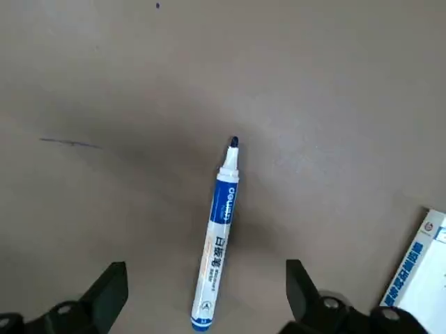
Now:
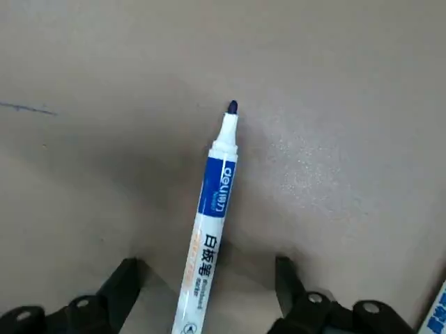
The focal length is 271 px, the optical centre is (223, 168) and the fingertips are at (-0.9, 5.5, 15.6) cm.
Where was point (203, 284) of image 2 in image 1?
[215, 273]
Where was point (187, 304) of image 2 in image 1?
[204, 287]
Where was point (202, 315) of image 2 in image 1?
[215, 294]
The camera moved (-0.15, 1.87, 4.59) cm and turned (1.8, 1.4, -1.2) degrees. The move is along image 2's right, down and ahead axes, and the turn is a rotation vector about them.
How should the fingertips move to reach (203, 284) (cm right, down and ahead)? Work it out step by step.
Match in image 1: (215, 273)
Lens distortion: small
Without the rotation = (215, 273) rotated by (-1.8, -1.4, 1.2) degrees = (206, 283)
Shift in x = 206 - 203 = 3 px, too small to triangulate
Estimated depth ~ 13.6 cm
Right of the camera = (x - centre x) * depth / focal length = (203 - 223) * 13.6 / 271 = -1.0 cm
Down from the camera = (y - centre y) * depth / focal length = (284 - 168) * 13.6 / 271 = 5.8 cm
From the fingertips = (right, down, depth) - fingertips = (-1.0, 5.8, 13.6) - (-0.9, 5.5, 15.6) = (-0.1, 0.3, -2.0) cm
Would the fingertips close on that exact spot? yes
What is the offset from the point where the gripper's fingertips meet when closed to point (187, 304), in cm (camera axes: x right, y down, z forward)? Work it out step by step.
Match in image 1: (204, 287)
Lens distortion: small
Without the rotation = (204, 287) rotated by (-1.8, -1.4, 1.2) degrees = (194, 297)
Shift in x = 194 - 187 = 7 px, too small to triangulate
Estimated depth ~ 13.7 cm
Right of the camera = (x - centre x) * depth / focal length = (187 - 223) * 13.7 / 271 = -1.8 cm
Down from the camera = (y - centre y) * depth / focal length = (304 - 168) * 13.7 / 271 = 6.9 cm
From the fingertips = (right, down, depth) - fingertips = (-1.8, 6.9, 13.7) - (-0.9, 5.5, 15.6) = (-0.9, 1.4, -1.9) cm
Would the fingertips close on that exact spot? maybe
